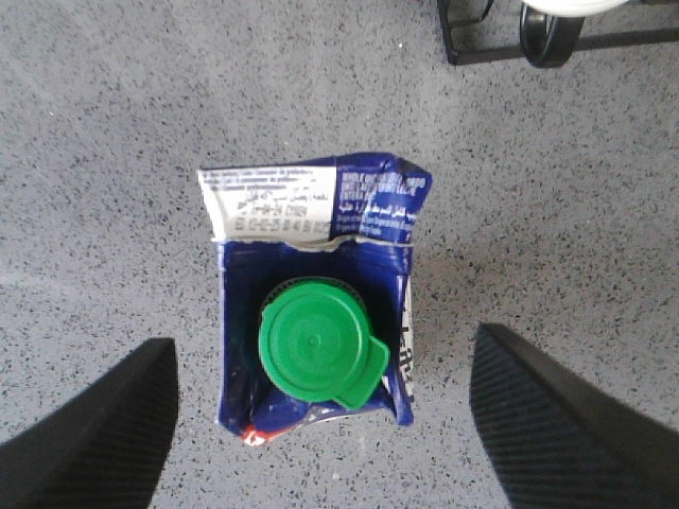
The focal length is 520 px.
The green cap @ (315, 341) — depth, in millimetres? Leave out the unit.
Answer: 141
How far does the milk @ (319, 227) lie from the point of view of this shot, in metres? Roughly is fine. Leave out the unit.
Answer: 0.15
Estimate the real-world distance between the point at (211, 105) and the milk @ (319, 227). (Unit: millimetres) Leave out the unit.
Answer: 253
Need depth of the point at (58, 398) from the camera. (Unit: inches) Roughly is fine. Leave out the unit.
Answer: 13
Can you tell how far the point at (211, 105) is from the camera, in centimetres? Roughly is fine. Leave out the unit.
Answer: 37
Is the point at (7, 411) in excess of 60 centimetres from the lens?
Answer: No.
